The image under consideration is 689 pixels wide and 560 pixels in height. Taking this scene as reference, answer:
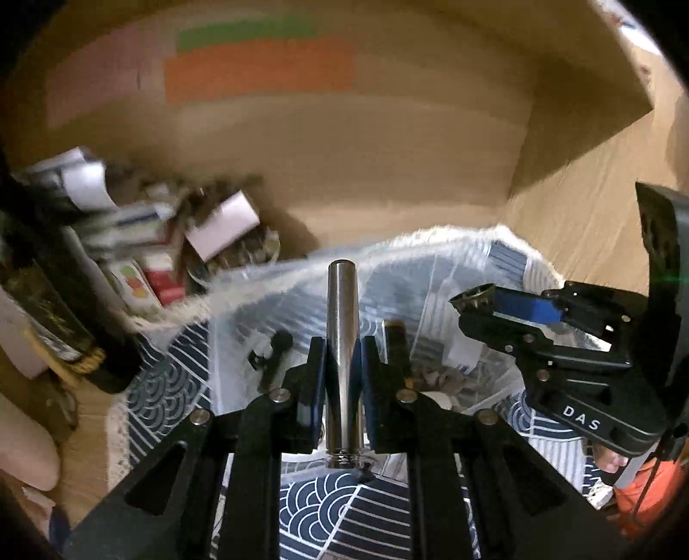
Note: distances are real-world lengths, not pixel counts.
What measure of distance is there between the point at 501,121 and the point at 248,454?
1.532 ft

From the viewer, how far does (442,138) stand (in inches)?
12.19

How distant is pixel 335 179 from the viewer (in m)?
0.314

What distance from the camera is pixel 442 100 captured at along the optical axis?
26.9cm

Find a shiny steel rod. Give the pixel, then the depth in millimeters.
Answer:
[340, 345], 114 millimeters

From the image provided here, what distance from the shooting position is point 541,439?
0.166 m

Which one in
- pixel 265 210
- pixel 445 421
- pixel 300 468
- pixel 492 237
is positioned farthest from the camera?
pixel 492 237

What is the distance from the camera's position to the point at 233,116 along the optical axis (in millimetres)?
222

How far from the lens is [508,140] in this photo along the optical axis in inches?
12.99

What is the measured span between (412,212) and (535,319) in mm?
279

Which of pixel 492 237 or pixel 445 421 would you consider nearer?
pixel 445 421

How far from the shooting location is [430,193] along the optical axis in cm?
37.0

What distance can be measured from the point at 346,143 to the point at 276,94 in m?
0.102

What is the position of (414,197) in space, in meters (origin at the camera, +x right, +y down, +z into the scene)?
(0.104, -0.119, 0.367)

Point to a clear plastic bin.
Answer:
(431, 259)

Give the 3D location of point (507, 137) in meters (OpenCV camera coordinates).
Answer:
(0.267, -0.231, 0.325)

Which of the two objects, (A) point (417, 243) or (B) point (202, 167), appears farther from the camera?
(A) point (417, 243)

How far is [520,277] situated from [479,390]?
0.697 feet

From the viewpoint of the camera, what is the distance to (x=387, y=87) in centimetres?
24.5
